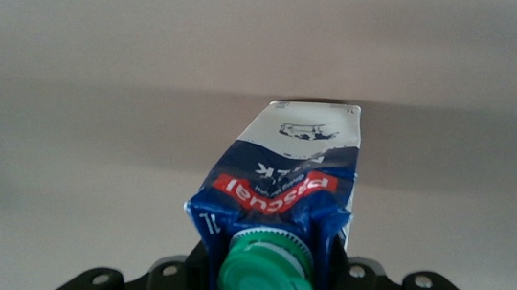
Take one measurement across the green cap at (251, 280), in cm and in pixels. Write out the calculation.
Actual size ≈ 3.0 cm
Endpoints: (217, 283), (310, 277)
Size in pixels = sqrt((310 - 217)^2 + (283 - 277)^2) = 93 px
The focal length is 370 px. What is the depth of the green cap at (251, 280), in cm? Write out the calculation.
Depth = focal length * actual size / size in pixels = 370 * 3.0 / 93 = 11.9 cm
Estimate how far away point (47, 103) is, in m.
0.330
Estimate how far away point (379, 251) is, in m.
0.375
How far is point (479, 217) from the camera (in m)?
0.350
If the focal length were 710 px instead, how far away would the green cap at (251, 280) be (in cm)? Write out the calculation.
Depth = focal length * actual size / size in pixels = 710 * 3.0 / 93 = 22.9 cm
